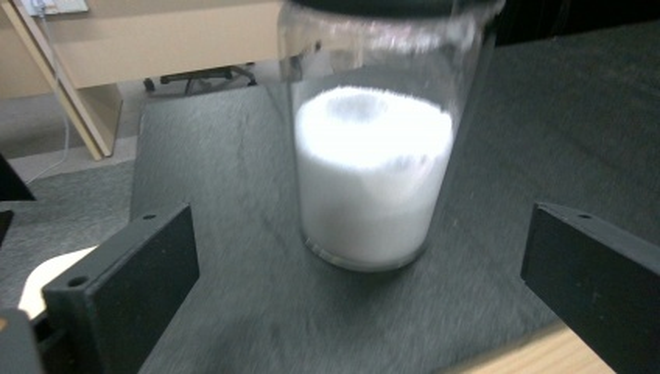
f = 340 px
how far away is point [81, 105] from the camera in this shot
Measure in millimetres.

1376 mm

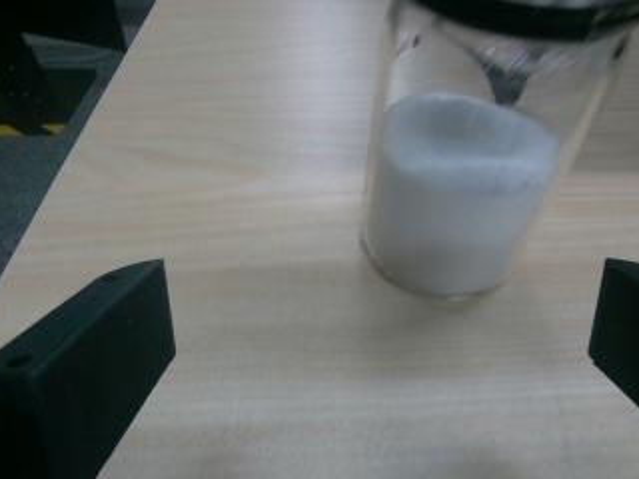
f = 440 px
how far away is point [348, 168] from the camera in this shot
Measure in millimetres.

272 mm

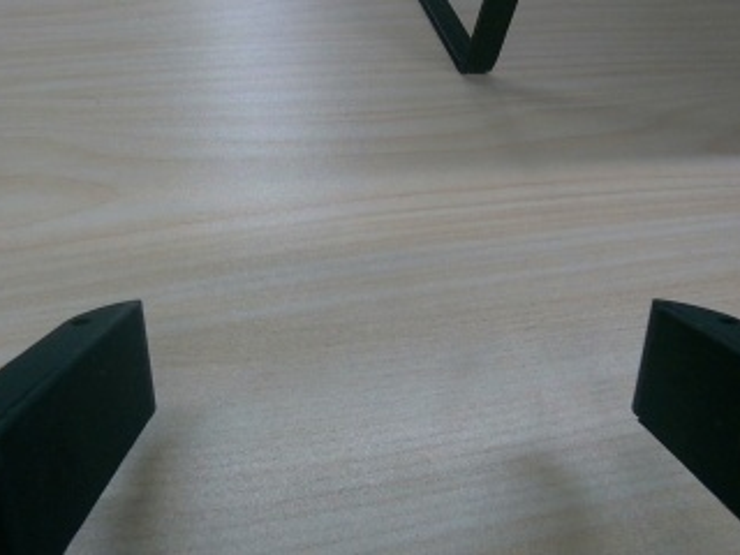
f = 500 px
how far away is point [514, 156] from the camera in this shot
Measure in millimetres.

169 mm

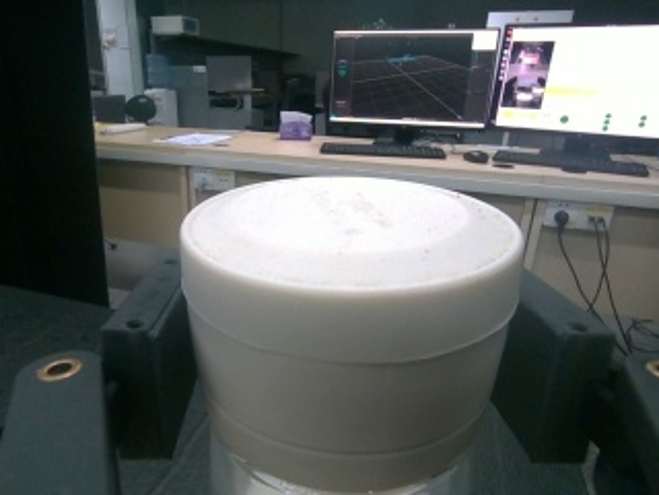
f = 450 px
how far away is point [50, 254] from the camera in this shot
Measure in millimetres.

1426 mm

